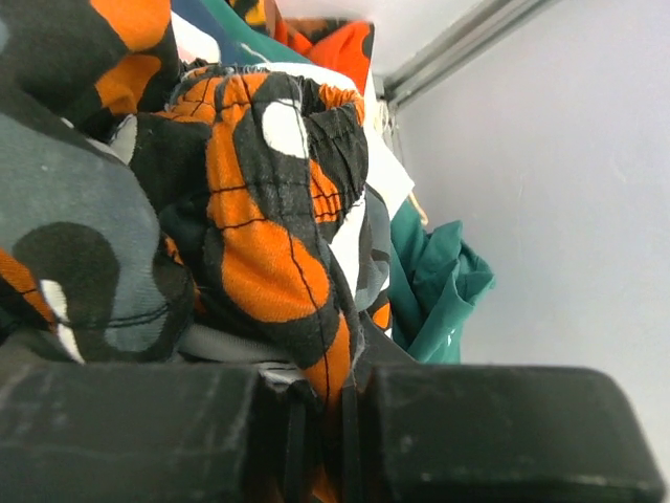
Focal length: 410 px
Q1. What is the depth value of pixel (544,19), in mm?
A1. 374 millimetres

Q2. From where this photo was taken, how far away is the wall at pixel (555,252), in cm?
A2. 37.5 centimetres

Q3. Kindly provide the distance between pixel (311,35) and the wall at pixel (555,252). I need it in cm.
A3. 31.4 centimetres

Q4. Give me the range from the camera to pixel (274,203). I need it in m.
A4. 0.073 metres

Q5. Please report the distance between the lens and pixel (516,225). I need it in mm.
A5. 406 millimetres

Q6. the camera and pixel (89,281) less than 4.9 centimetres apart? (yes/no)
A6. No

